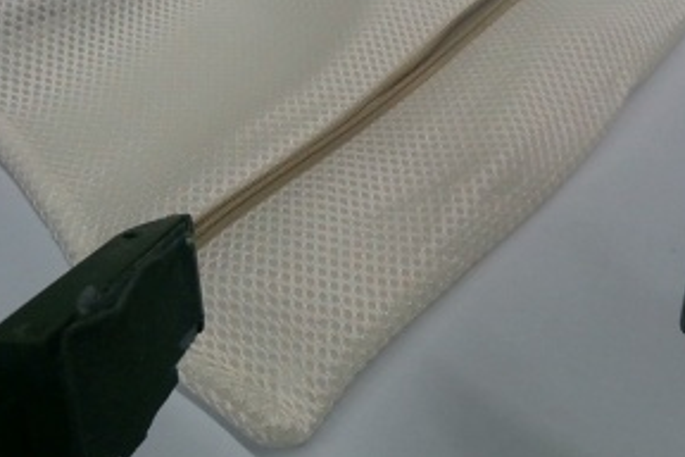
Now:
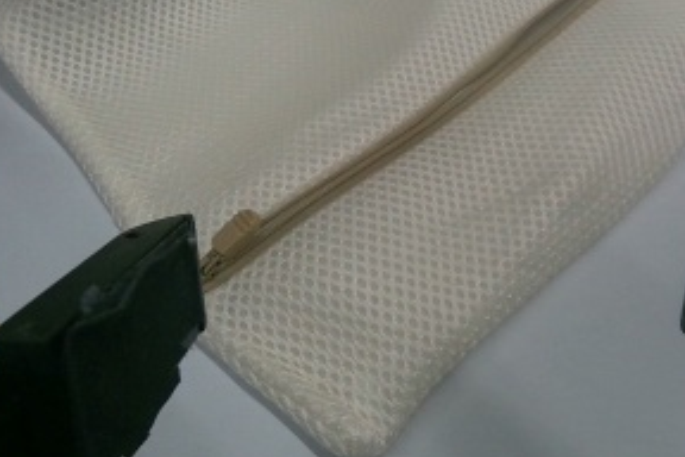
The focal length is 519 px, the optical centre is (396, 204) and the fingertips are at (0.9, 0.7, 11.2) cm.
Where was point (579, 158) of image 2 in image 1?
[500, 146]
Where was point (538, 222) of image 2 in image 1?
[459, 209]
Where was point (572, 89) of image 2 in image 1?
[494, 80]
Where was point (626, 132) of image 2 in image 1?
[548, 118]
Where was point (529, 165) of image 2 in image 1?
[452, 156]
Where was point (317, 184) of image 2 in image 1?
[246, 186]
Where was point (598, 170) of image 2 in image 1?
[518, 156]
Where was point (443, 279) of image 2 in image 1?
[366, 269]
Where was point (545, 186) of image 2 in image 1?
[467, 175]
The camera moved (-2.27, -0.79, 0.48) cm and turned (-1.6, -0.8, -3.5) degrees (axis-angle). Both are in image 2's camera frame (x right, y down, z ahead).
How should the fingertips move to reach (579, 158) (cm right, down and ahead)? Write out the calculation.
In image 1: (500, 146)
Lens distortion: small
Corrected for the turn = (500, 146) rotated by (1.6, 0.8, 3.5) degrees = (512, 138)
Shift in x = 512 − 579 = -67 px
Pixels from centre = 512 − 396 = 116 px
Depth = (focal length × move right − pixels from centre × move ahead) ÷ shift = (519 × (-2.27) − 116 × 0.48) ÷ (-67) = (-1178.13 − 55.68) ÷ (-67) = -1233.81 ÷ (-67) = 18.4 cm
Right of the camera = (x − centre x) × depth ÷ focal length = (579 − 396) × 18.4 ÷ 519 = 6.5 cm
Down from the camera = (y − centre y) × depth ÷ focal length = (158 − 204) × 18.4 ÷ 519 = -1.6 cm
From the fingertips = (right, down, depth) − fingertips = (6.5, -1.6, 18.4) − (0.9, 0.7, 11.2) = (5.6, -2.3, 7.2) cm
Between the fingers? no
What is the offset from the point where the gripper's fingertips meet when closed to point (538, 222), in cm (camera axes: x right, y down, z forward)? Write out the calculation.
In image 1: (459, 209)
Lens distortion: small
Corrected for the turn = (459, 209) rotated by (1.6, 0.8, 3.5) degrees = (466, 199)
Shift in x = 466 − 538 = -72 px
Pixels from centre = 466 − 396 = 70 px
Depth = (focal length × move right − pixels from centre × move ahead) ÷ shift = (519 × (-2.27) − 70 × 0.48) ÷ (-72) = (-1178.13 − 33.6) ÷ (-72) = -1211.73 ÷ (-72) = 16.8 cm
Right of the camera = (x − centre x) × depth ÷ focal length = (538 − 396) × 16.8 ÷ 519 = 4.6 cm
Down from the camera = (y − centre y) × depth ÷ focal length = (222 − 204) × 16.8 ÷ 519 = 0.6 cm
From the fingertips = (right, down, depth) − fingertips = (4.6, 0.6, 16.8) − (0.9, 0.7, 11.2) = (3.7, -0.1, 5.6) cm
Between the fingers? no
